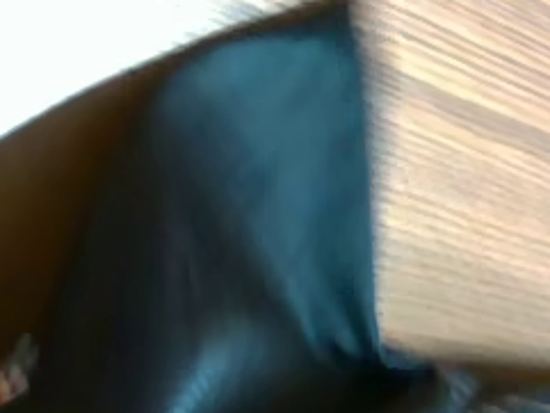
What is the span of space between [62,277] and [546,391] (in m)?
0.24

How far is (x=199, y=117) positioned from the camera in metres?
0.22

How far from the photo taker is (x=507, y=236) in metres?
0.32

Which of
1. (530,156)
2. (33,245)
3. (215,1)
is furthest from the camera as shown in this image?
(530,156)

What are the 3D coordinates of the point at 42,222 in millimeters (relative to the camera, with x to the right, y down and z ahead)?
(-64, 4, 199)

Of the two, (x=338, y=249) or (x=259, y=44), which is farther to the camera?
(x=338, y=249)

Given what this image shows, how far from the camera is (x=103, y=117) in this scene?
0.677 feet

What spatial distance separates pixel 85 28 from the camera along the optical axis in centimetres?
20.0

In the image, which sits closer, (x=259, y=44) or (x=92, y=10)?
(x=92, y=10)

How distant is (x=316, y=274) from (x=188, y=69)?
0.08m

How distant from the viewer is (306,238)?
0.25 metres

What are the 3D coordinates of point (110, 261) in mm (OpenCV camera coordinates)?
(-47, 16, 209)

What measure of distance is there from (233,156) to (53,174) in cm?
5.9

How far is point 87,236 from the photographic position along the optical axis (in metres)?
0.21

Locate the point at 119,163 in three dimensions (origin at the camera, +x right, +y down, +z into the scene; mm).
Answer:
(-45, -13, 210)

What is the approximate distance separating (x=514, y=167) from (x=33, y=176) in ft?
0.65

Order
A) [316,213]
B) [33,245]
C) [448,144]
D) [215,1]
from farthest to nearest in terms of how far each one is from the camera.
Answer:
1. [448,144]
2. [316,213]
3. [215,1]
4. [33,245]

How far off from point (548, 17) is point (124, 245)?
0.645 ft

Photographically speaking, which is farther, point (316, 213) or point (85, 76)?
point (316, 213)

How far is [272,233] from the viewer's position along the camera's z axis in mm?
245

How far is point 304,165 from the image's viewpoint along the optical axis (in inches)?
9.84

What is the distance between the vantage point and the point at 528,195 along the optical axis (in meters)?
0.33

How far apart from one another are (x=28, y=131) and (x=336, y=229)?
112mm
